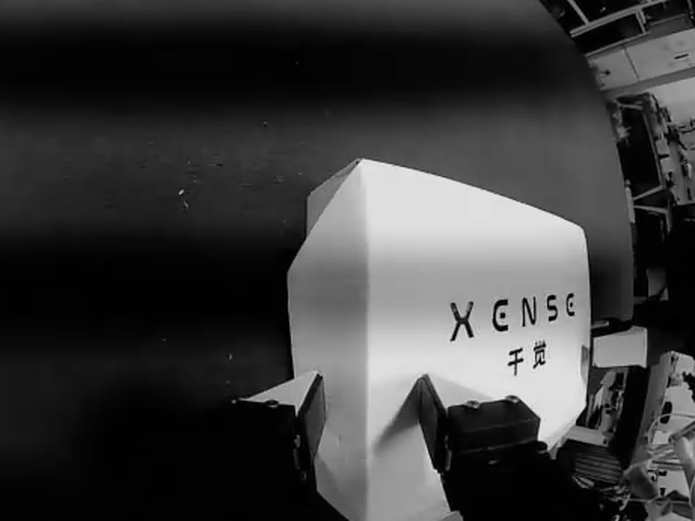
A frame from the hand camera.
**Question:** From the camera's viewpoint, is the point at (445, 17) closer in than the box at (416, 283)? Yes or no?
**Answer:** no

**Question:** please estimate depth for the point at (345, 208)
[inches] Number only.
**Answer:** 4.0

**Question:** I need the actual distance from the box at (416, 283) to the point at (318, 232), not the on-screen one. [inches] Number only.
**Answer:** 1.5

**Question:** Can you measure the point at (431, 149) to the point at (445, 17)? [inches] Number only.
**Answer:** 5.7

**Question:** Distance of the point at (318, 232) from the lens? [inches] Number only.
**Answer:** 4.3

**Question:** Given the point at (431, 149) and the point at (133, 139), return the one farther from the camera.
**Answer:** point at (431, 149)

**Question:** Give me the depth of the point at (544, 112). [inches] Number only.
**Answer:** 10.5

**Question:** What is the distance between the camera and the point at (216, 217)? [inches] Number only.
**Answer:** 4.5

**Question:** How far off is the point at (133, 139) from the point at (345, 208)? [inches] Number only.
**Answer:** 3.5

